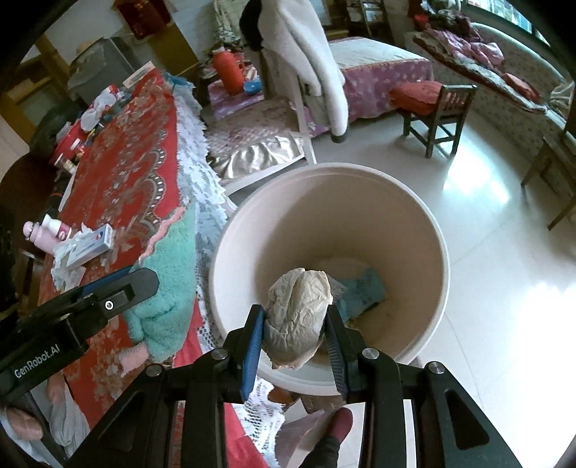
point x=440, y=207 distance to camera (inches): 35.8
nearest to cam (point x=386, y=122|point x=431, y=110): point x=431, y=110
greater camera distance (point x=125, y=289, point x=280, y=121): point x=280, y=121
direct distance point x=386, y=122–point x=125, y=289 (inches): 64.3
